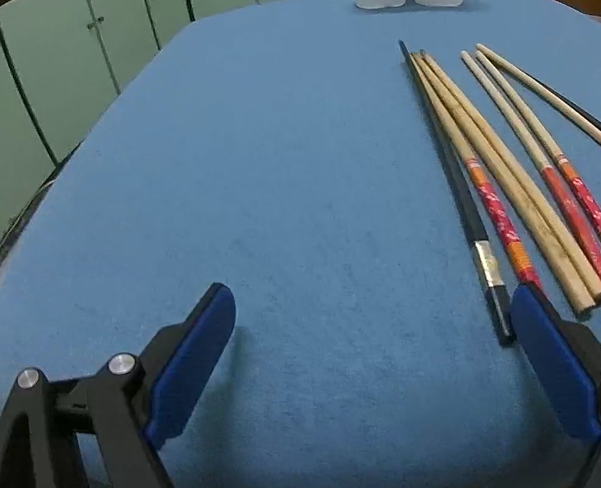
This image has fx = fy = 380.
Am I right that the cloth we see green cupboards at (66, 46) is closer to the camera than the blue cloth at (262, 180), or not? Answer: nope
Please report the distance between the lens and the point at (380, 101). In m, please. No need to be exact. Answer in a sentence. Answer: The point at (380, 101) sits 0.22 meters from the camera.
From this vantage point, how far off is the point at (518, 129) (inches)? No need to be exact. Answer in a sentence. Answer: Measured from the camera, the point at (518, 129) is 7 inches away.
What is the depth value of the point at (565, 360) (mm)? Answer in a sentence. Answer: From the lens, the point at (565, 360) is about 69 millimeters away.
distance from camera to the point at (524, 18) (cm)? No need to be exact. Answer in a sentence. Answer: The point at (524, 18) lies at roughly 31 centimeters from the camera.
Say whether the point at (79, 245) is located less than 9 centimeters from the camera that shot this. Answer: nope
